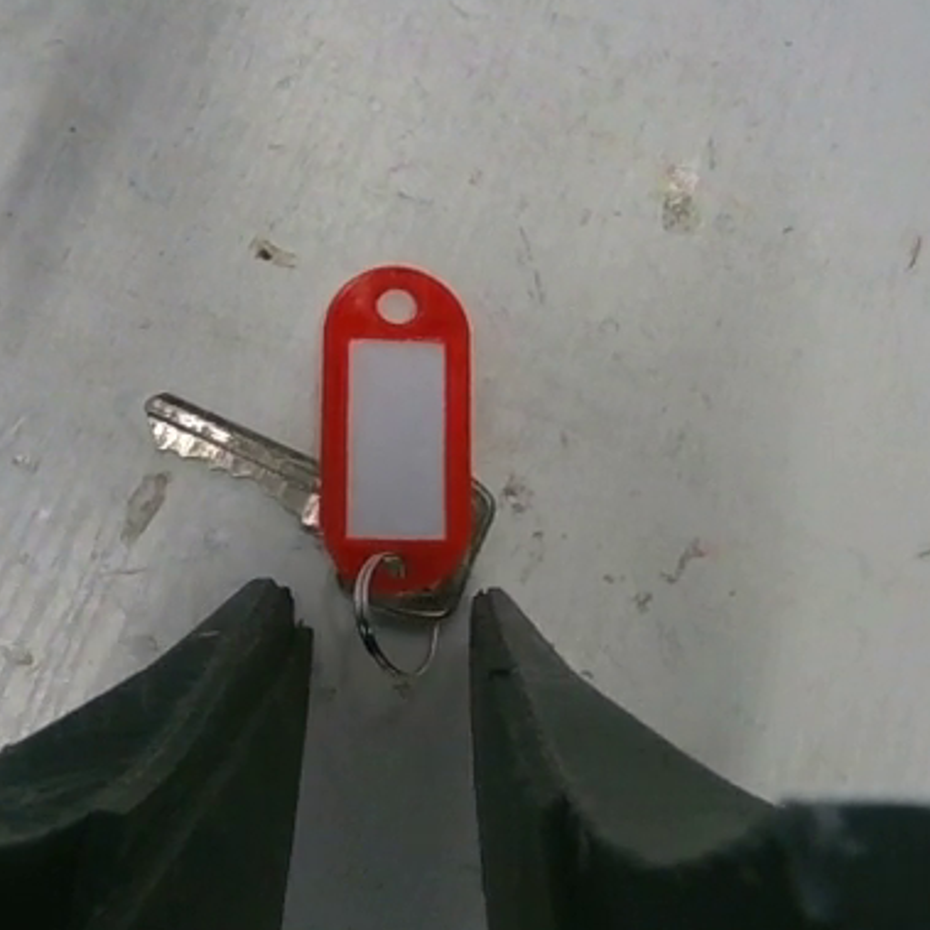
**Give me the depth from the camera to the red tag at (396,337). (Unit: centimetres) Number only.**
15.8

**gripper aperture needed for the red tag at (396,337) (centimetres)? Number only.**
2.2

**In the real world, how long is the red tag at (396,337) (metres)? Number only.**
0.049

